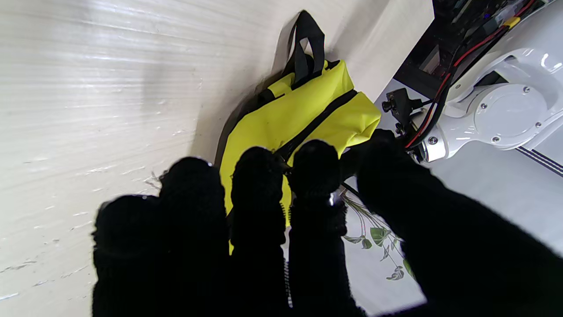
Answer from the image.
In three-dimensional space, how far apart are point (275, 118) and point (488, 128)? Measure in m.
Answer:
approx. 0.279m
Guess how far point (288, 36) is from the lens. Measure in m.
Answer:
approx. 0.234m
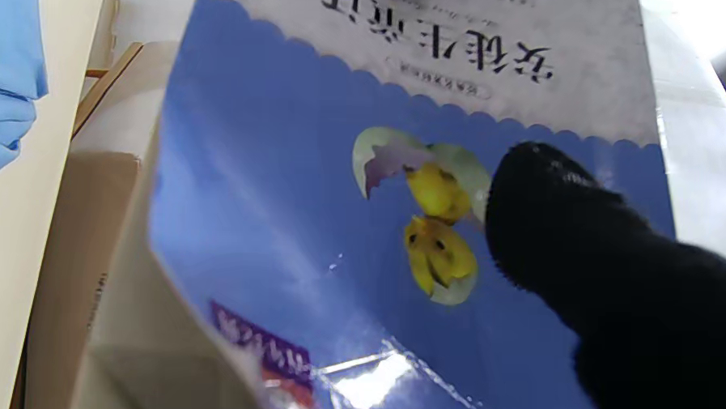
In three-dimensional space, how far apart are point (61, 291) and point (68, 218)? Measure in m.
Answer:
approx. 0.094m
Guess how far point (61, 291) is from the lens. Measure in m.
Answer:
approx. 0.487m
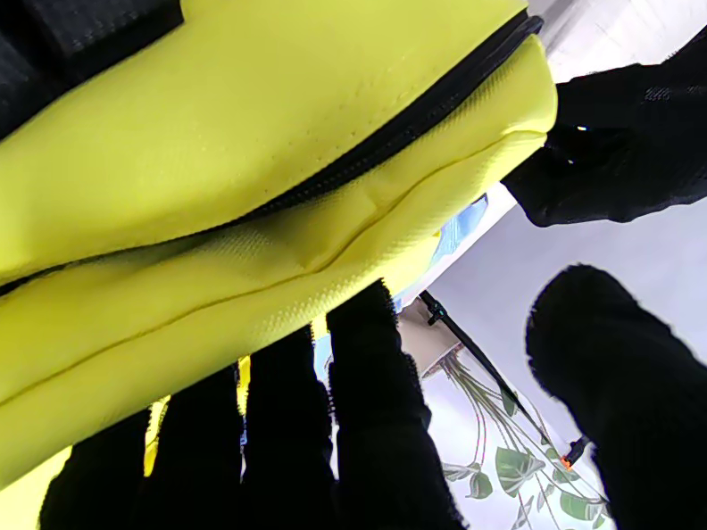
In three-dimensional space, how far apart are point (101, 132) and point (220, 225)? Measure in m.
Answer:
approx. 0.027m
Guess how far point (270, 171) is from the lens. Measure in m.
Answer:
approx. 0.098m
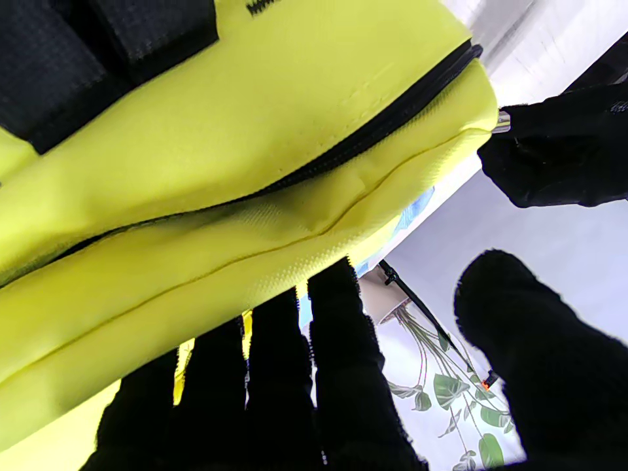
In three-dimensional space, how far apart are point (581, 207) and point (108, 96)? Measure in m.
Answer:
approx. 1.046m
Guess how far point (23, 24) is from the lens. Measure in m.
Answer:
approx. 0.063m
